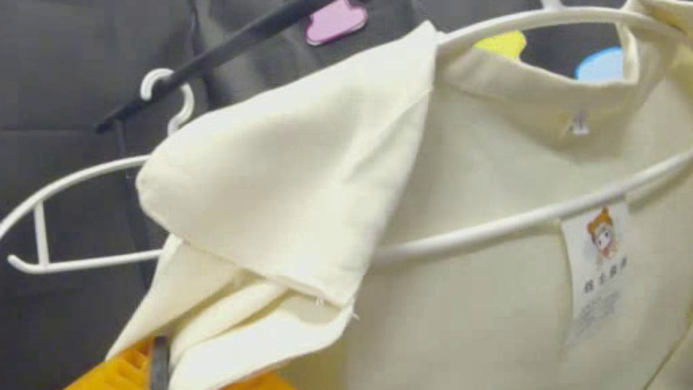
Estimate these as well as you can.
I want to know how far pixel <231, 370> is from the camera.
Pixel <231, 370> sits about 10.9 centimetres away.

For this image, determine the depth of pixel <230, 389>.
It's about 11.1 centimetres away.

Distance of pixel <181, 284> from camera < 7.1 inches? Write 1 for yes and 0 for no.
1

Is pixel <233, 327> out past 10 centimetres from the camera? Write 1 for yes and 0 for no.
1

